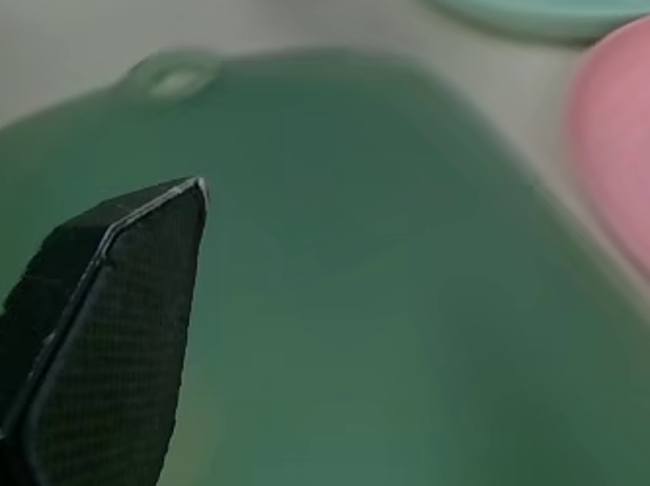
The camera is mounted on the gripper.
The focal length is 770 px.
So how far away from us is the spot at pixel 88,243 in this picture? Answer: About 0.076 m
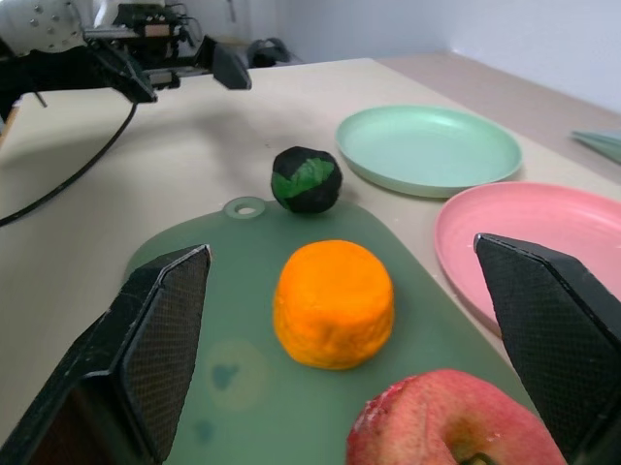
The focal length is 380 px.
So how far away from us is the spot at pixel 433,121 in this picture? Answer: About 0.491 m
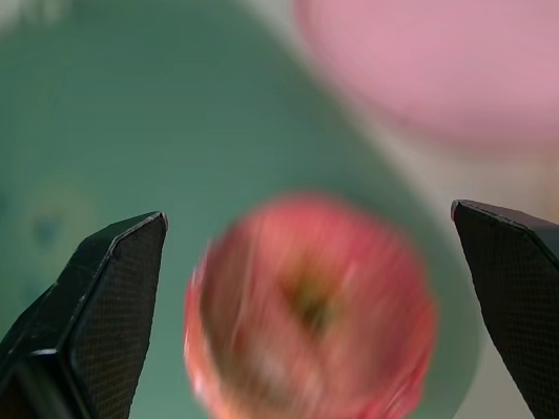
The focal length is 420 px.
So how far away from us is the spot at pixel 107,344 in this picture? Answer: About 0.066 m
